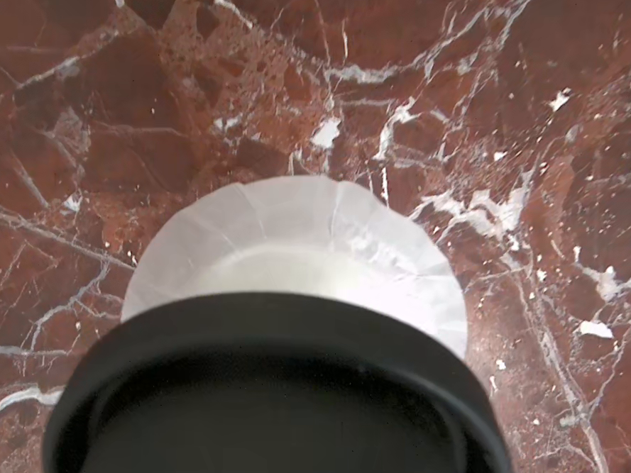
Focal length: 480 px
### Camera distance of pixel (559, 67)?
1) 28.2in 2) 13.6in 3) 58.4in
2)

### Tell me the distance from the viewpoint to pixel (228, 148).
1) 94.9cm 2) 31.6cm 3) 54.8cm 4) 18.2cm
2)

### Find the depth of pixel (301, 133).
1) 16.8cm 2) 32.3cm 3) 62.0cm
2)

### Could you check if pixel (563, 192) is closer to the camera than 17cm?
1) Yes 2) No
2)

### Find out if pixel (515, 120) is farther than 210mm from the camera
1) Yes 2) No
1)

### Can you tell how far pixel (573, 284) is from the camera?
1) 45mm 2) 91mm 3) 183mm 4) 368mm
4)

